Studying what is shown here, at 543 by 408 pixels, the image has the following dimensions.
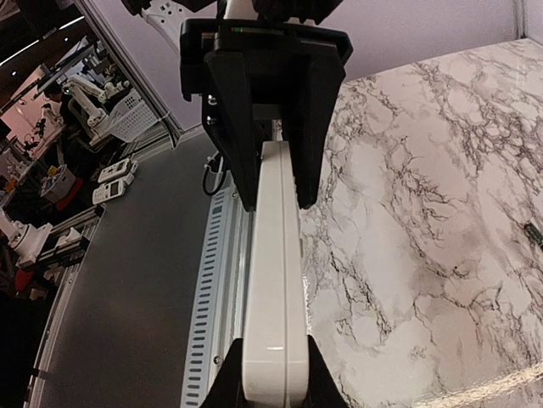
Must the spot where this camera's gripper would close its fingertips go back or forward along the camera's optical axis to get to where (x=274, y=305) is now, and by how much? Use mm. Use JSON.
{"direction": "back", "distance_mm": 27}

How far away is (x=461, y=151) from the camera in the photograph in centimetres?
35.3

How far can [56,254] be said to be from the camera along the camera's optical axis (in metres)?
0.649

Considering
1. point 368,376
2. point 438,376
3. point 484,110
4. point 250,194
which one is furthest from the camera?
point 484,110

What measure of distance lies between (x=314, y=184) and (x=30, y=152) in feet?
11.764

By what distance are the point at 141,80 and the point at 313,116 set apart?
68.0 centimetres

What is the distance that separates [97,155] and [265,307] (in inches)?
146.06

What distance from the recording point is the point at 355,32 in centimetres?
56.0

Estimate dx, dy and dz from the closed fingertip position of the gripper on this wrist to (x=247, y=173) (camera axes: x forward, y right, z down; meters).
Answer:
(0.041, -0.010, -0.064)

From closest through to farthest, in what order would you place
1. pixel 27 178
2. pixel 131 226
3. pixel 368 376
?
pixel 368 376 < pixel 131 226 < pixel 27 178

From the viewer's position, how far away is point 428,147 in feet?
1.269

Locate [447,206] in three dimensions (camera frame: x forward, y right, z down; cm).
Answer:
(31.3, 22.6, 0.6)

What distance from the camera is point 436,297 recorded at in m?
0.255

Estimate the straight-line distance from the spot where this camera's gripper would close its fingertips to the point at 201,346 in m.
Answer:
0.288

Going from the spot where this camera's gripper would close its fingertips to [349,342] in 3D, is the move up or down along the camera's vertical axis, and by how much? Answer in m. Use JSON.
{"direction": "down", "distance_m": 0.093}

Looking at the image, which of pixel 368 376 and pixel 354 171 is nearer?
pixel 368 376

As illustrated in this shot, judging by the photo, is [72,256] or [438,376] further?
[72,256]

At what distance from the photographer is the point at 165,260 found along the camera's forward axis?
1.547ft

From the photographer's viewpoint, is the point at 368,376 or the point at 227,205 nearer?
the point at 368,376

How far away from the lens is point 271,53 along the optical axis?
13.9 cm

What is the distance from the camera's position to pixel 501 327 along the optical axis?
7.87 inches

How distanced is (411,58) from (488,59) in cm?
19.1

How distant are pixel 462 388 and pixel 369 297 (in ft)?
0.464

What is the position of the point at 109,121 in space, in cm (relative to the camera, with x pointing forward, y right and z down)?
(97.6, -59.2, -30.7)

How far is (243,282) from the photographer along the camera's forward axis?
377 mm

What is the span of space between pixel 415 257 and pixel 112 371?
45.5 cm

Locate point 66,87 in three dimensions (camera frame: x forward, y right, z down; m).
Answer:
(1.027, -0.881, -0.506)
